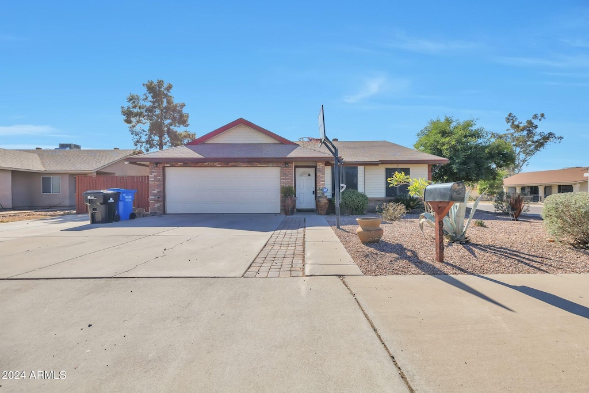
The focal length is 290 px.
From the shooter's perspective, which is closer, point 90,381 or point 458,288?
point 90,381

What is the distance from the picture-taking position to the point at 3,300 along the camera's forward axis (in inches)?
153

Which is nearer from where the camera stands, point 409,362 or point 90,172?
point 409,362

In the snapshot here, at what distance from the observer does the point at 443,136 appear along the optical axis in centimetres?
1780

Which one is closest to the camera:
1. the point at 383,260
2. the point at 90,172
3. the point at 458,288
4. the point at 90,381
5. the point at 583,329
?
the point at 90,381

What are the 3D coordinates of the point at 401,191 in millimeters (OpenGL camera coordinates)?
(6063, 293, -16422)

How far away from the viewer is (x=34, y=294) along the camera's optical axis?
13.3 ft

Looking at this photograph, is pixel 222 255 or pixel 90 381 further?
pixel 222 255

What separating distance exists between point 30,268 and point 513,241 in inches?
406

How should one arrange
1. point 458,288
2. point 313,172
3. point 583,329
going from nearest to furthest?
point 583,329 → point 458,288 → point 313,172

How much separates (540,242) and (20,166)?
27.3 metres

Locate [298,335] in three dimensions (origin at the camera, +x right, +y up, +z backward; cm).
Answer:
(4, -142, -296)

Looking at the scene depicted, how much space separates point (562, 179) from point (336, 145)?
3144 centimetres

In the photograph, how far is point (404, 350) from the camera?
266 cm

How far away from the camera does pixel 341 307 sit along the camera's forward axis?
358cm

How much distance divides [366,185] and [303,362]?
14.5m

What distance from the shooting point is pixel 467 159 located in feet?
54.4

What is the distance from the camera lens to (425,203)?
8117 millimetres

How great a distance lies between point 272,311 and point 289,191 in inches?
397

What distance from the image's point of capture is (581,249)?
614 cm

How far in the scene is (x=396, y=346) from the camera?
272cm

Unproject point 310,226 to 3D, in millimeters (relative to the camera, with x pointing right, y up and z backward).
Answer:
(562, -1044, -9953)

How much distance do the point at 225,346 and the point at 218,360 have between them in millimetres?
211
